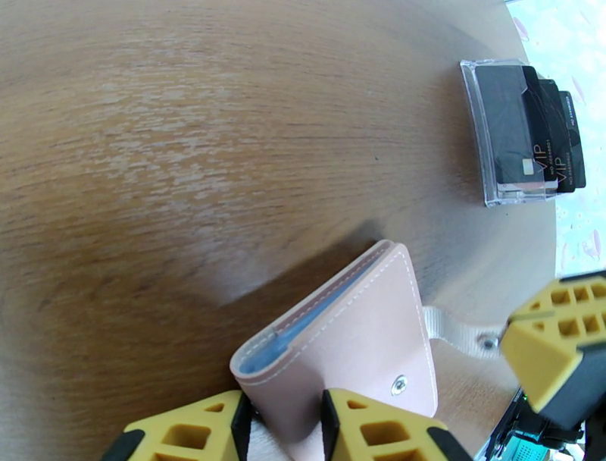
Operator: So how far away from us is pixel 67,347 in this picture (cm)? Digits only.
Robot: 6.0
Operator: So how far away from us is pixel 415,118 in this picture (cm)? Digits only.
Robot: 13.1
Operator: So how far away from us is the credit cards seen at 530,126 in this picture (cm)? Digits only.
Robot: 15.1
